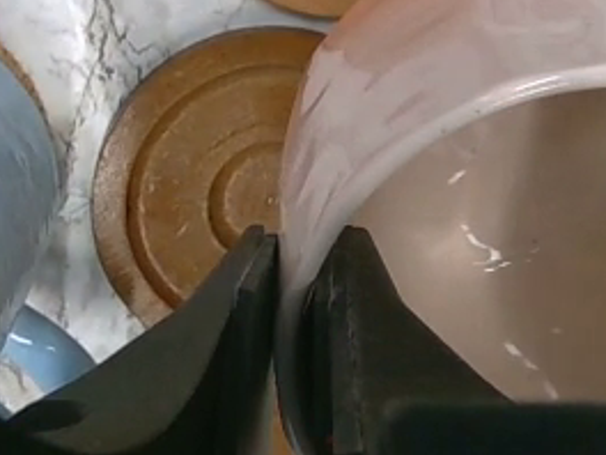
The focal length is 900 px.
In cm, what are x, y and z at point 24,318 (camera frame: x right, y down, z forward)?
(-7.7, 2.5, 25.8)

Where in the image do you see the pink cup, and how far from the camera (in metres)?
(568, 196), 0.178 metres

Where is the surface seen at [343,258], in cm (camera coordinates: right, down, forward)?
(0.6, 0.4, 12.5)

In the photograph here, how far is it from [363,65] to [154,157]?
0.427 ft

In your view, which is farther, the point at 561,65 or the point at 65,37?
the point at 65,37

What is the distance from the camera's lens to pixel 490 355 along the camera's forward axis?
0.577ft

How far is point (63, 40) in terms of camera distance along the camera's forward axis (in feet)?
0.850

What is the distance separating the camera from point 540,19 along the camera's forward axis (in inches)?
5.34

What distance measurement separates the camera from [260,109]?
0.877 feet

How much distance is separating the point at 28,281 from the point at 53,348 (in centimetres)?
3.1

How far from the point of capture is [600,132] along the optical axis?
171mm

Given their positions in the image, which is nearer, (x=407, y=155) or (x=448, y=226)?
(x=407, y=155)

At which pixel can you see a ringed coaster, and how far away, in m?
(189, 196), 0.275 m

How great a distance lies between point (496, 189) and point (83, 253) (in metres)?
0.153

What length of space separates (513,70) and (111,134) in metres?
0.168

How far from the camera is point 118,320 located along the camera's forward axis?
296 millimetres

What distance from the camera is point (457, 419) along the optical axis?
0.034 m

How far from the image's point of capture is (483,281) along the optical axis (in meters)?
0.180

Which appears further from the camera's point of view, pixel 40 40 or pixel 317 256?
pixel 40 40
